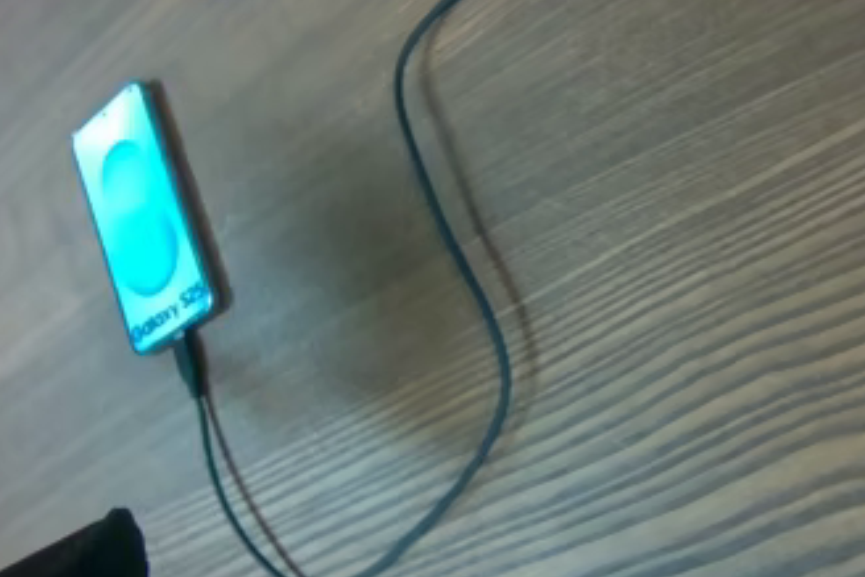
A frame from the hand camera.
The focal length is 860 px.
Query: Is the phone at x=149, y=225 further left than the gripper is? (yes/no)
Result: yes
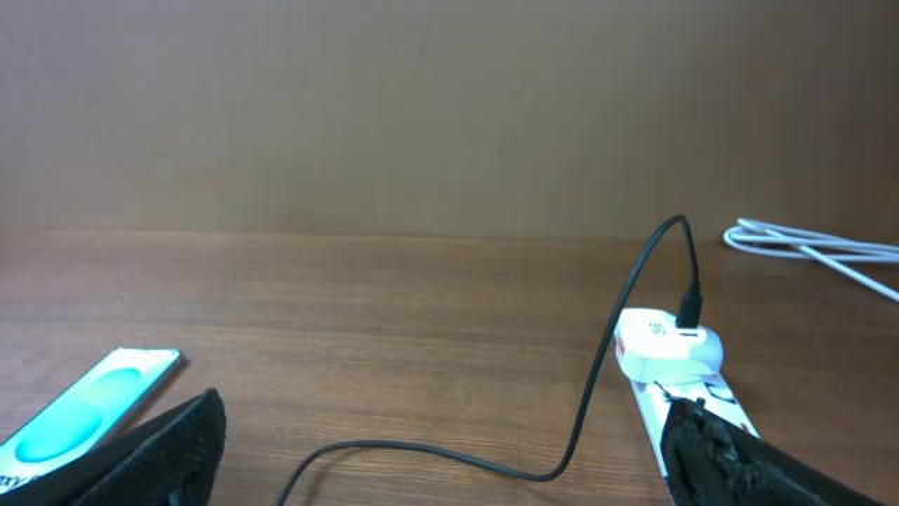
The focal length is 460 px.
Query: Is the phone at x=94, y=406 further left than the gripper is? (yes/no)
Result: yes
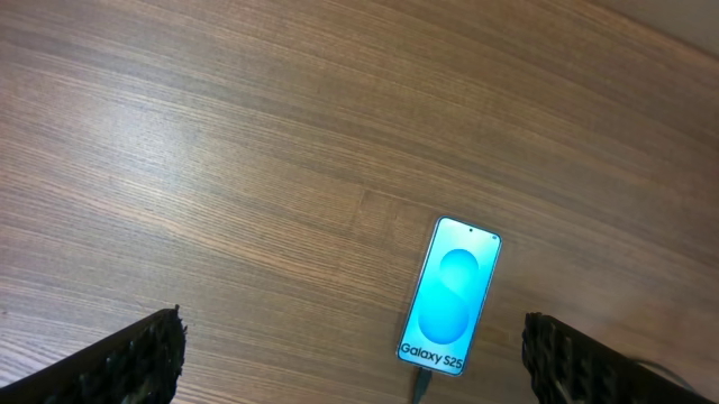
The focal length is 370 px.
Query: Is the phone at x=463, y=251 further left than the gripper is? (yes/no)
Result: no
